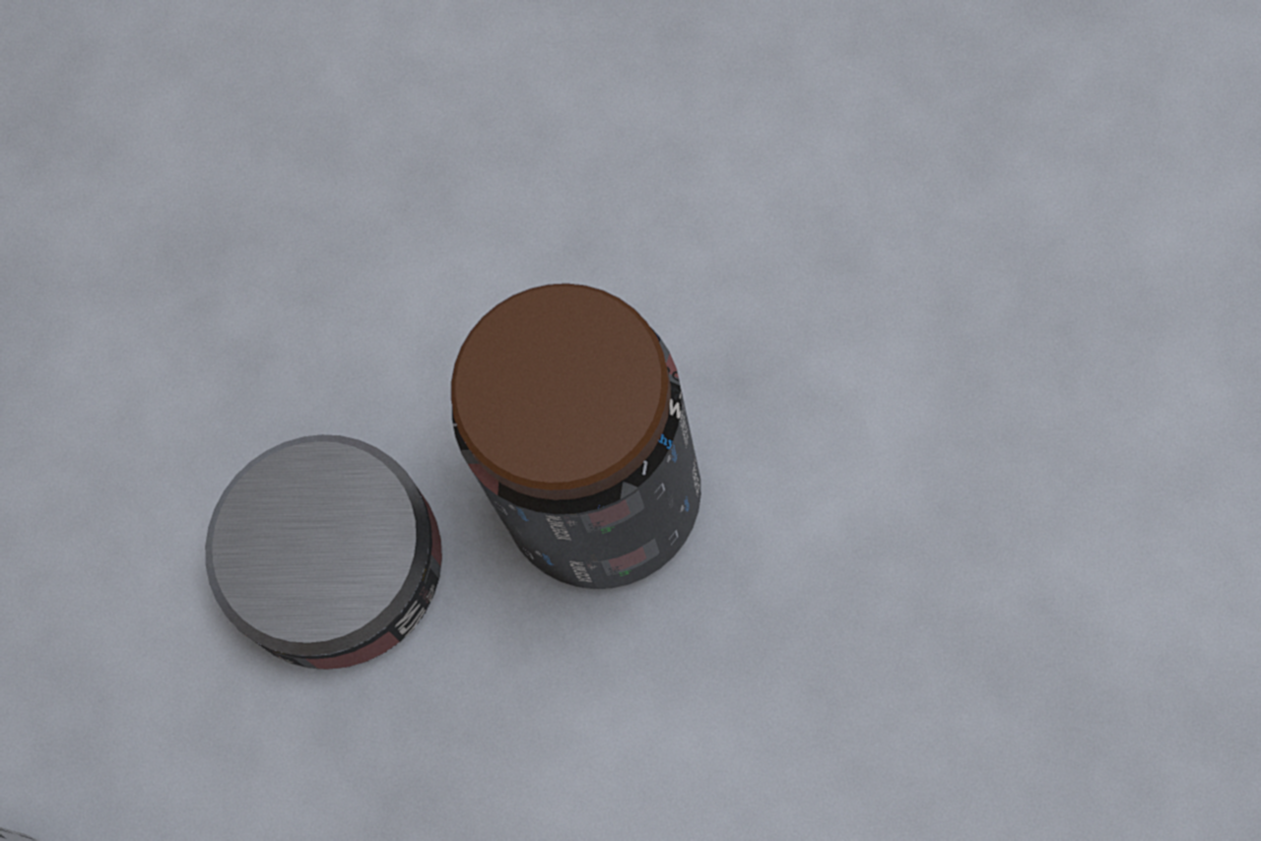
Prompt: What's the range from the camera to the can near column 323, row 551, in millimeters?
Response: Around 714 millimeters.

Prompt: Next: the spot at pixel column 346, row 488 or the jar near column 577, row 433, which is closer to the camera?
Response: The jar near column 577, row 433.

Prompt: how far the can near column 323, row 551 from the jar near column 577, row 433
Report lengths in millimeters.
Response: Around 144 millimeters.

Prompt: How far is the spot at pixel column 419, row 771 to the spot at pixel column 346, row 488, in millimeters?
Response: Around 109 millimeters.

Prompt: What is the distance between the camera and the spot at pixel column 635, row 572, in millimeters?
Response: Around 717 millimeters.

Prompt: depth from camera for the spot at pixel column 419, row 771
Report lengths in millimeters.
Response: Around 720 millimeters.

